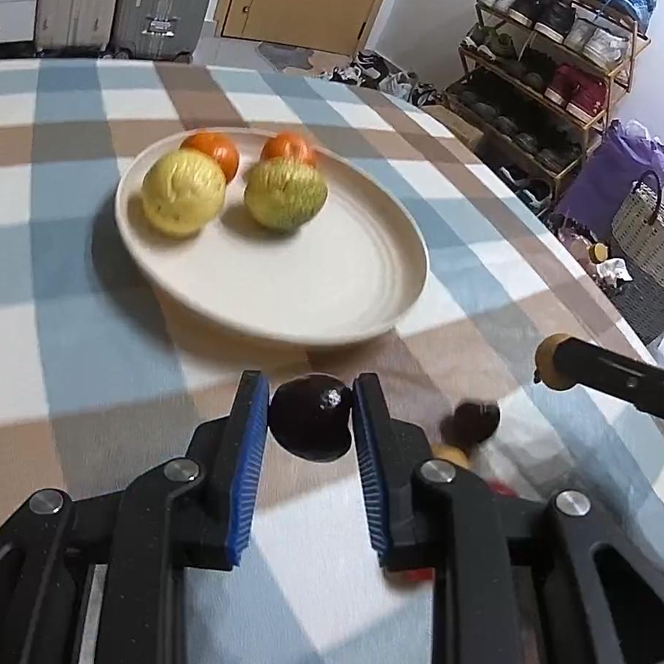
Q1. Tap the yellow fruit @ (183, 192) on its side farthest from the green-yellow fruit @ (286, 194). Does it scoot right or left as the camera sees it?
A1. right

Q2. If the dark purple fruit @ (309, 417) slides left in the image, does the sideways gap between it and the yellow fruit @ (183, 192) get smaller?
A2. yes

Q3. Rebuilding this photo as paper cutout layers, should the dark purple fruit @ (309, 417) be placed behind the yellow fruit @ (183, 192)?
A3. no

